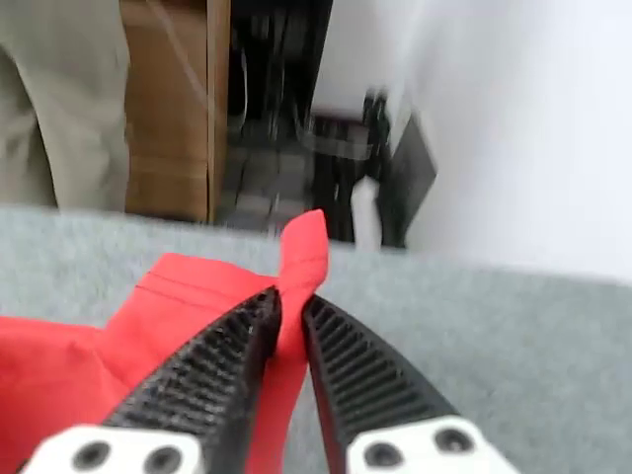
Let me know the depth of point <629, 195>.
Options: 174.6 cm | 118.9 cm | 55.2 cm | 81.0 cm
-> 55.2 cm
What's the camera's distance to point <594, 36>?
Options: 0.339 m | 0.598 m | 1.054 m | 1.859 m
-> 0.598 m
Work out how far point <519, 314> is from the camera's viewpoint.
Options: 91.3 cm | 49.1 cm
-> 49.1 cm
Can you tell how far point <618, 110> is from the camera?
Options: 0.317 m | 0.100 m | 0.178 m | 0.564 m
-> 0.564 m
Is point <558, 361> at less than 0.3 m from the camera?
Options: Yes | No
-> No
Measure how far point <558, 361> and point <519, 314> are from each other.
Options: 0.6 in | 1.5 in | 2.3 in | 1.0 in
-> 2.3 in
